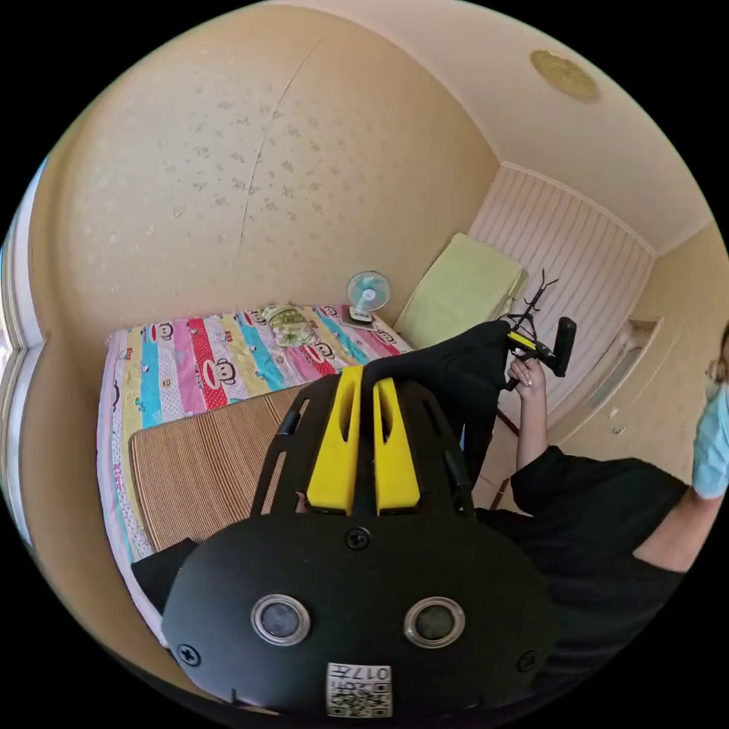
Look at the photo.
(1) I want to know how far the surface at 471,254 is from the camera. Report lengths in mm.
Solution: 2011
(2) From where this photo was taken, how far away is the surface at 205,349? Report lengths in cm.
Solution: 101.2
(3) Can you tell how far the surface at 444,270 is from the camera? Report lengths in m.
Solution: 2.216
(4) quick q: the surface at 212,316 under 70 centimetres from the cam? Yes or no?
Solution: no
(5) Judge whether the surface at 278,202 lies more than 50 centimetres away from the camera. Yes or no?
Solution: yes
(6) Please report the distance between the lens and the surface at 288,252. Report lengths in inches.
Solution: 51.2
